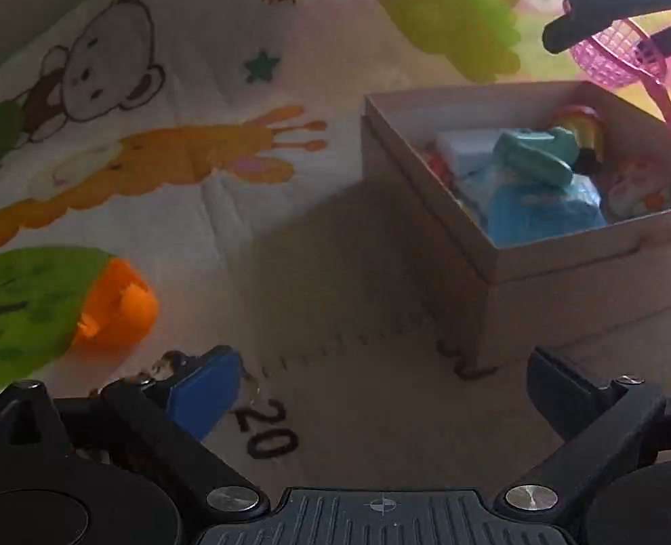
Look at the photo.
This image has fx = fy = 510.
Which is further into the scene, the orange toy at 118,306 or pixel 269,249?
Options: the orange toy at 118,306 | pixel 269,249
=> pixel 269,249
In terms of distance from the camera, does pixel 247,34 exceed the teal plastic toy at 535,154?
Options: Yes | No
=> Yes
Distance, the cartoon-printed play mat at 163,160 to pixel 247,34?
Options: 71.2 cm | 128.4 cm | 39.4 cm | 21.9 cm
=> 21.9 cm
Under 31 cm from the camera, pixel 343,139?
Options: No | Yes
=> No
Can you tell how far the cartoon-printed play mat at 163,160 is from the camera?
Options: 67.2 cm | 26.9 cm | 42.5 cm | 17.0 cm
=> 42.5 cm
Give me the depth of pixel 484,76.
Options: 91.5 cm | 48.9 cm
=> 48.9 cm
Estimate, in the real 3D scene, the distance from the orange toy at 118,306 to the teal plastic toy at 535,154.
Options: 24.0 cm | 41.5 cm
=> 24.0 cm
